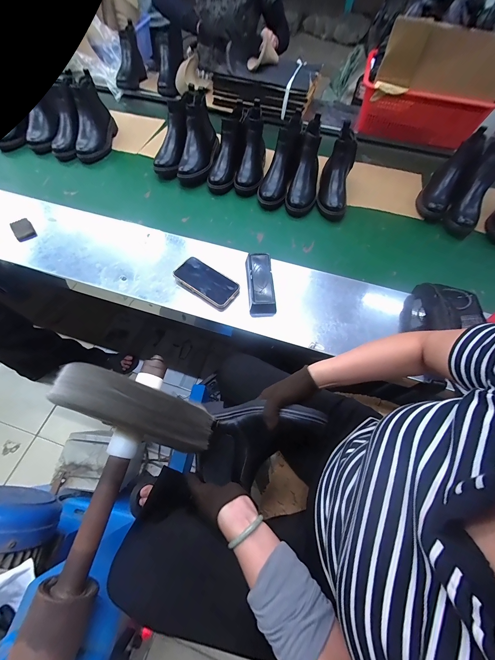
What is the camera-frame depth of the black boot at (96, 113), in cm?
86.4
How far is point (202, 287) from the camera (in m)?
0.614
